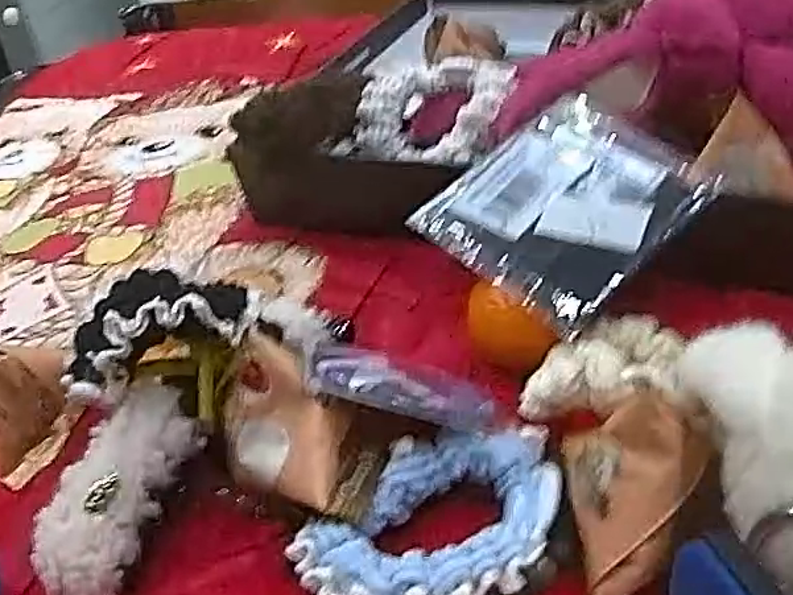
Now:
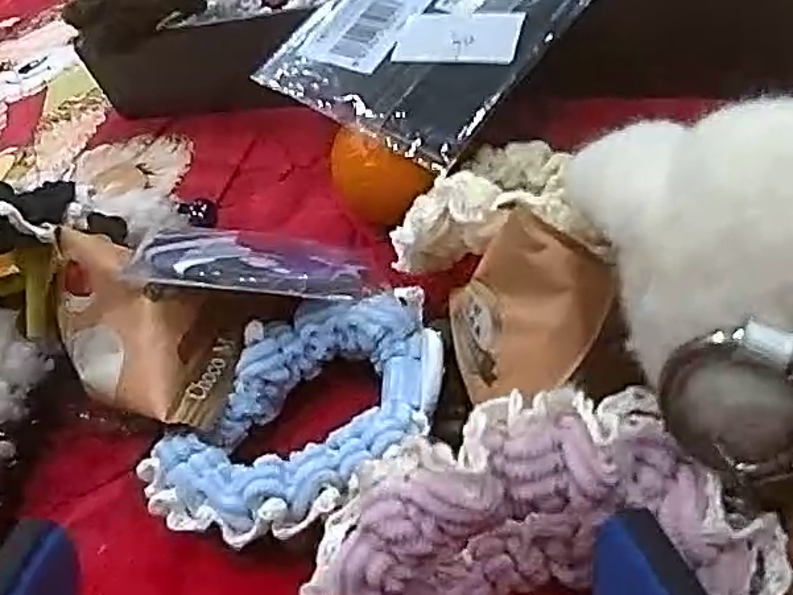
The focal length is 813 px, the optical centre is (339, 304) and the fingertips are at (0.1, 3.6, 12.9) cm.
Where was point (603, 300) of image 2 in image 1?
[699, 464]
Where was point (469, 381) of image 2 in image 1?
[580, 513]
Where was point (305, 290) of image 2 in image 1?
[450, 419]
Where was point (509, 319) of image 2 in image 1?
[627, 470]
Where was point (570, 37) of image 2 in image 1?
[685, 234]
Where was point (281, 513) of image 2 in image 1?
out of view
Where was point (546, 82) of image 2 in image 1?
[659, 265]
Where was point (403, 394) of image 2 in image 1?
[525, 516]
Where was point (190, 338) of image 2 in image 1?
[345, 443]
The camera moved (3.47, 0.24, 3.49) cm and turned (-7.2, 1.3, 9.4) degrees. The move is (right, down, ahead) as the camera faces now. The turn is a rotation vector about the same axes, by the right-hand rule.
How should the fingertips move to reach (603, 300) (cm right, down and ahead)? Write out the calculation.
In image 1: (699, 464)
Lens distortion: too large to triangulate
Depth ≈ 14.1 cm
Right of the camera ≈ 4.8 cm
Down from the camera ≈ -0.1 cm
From the fingertips = (right, down, depth) − fingertips = (4.8, -0.1, 14.1) − (0.1, 3.6, 12.9) = (4.7, -3.7, 1.2) cm
Between the fingers? no
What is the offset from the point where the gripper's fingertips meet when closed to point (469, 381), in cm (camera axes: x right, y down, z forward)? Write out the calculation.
In image 1: (580, 513)
Lens distortion: too large to triangulate
Depth ≈ 15.8 cm
Right of the camera = (x − centre x) × depth / focal length = (469 − 339) × 15.8 / 813 = 2.5 cm
Down from the camera = (y − centre y) × depth / focal length = (381 − 304) × 15.8 / 813 = 1.5 cm
From the fingertips = (right, down, depth) − fingertips = (2.5, 1.5, 15.8) − (0.1, 3.6, 12.9) = (2.4, -2.1, 2.9) cm
Between the fingers? no
